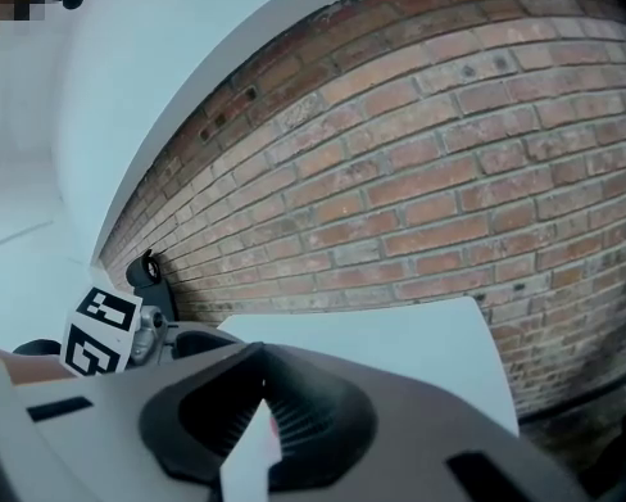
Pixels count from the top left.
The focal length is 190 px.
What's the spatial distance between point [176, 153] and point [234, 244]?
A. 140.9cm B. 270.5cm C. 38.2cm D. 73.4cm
C. 38.2cm
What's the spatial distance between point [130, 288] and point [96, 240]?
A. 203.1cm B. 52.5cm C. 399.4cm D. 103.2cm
B. 52.5cm
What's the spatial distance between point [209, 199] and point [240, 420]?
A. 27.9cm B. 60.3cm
B. 60.3cm
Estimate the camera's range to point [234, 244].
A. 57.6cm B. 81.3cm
A. 57.6cm
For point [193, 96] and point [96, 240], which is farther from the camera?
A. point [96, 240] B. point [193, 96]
A. point [96, 240]
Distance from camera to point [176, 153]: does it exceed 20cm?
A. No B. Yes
B. Yes
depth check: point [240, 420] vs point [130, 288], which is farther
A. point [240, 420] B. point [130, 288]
B. point [130, 288]
